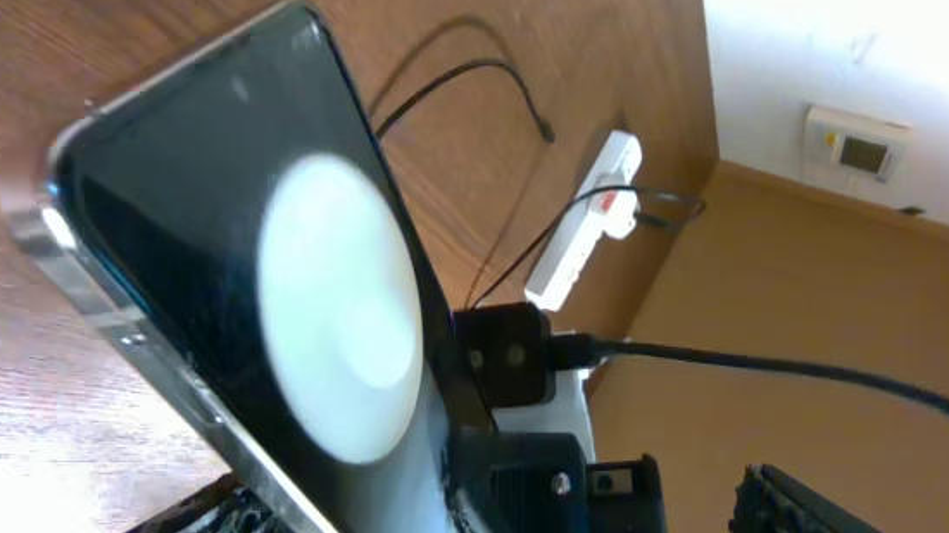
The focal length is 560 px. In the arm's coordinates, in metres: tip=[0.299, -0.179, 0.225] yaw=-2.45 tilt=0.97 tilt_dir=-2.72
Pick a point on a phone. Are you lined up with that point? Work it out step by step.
Phone: at (133, 199)
Where the gripper would land, going straight down: (401, 411)
Offset right in the picture: about -0.025 m
Offset up in the picture: about 0.057 m
Picture right, in the arm's axes = (cos(yaw), sin(yaw)) = (cos(-2.45), sin(-2.45)) = (-0.770, -0.638)
Picture up, in the arm's axes = (-sin(yaw), cos(yaw)) = (0.638, -0.770)
Move = offset right * picture right + offset up * picture up = -0.025 * (-0.770, -0.638) + 0.057 * (0.638, -0.770) = (0.056, -0.028) m
Goal = tip + move = (0.299, -0.179) + (0.056, -0.028) = (0.355, -0.207) m
Length of the move = sqrt(0.056^2 + (-0.028)^2) = 0.063 m
Lined up (within 0.02 m)? 0.063 >= 0.02, so no
